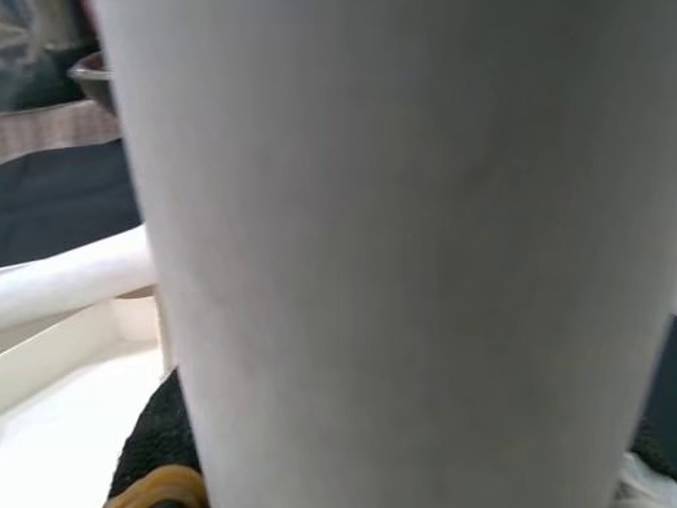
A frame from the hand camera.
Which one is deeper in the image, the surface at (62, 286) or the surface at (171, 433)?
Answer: the surface at (62, 286)
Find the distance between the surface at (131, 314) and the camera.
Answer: 0.291 m
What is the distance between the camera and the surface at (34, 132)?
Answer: 0.872 m
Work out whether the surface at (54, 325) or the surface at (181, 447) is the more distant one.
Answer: the surface at (54, 325)
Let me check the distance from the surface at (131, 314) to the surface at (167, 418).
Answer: 0.238 m
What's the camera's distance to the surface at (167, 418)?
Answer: 0.072 m
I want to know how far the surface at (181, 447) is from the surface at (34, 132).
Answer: 0.976 m
